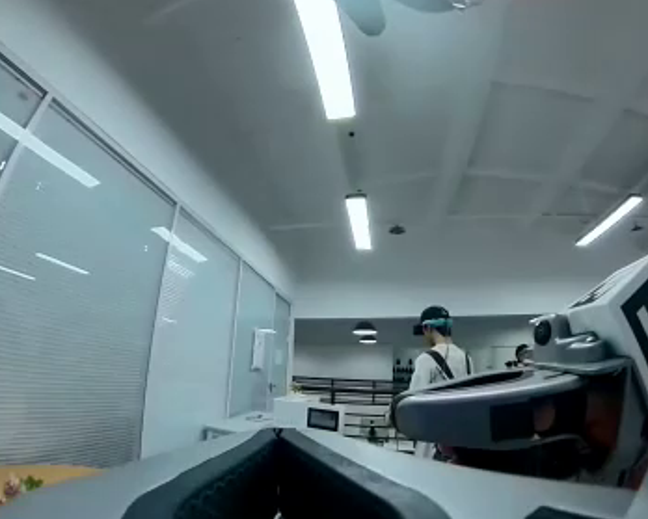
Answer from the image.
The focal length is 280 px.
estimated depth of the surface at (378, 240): 17 feet.
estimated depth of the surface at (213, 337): 8 feet.
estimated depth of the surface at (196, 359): 7 feet.
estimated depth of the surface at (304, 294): 16 feet.
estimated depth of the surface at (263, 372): 11 feet.
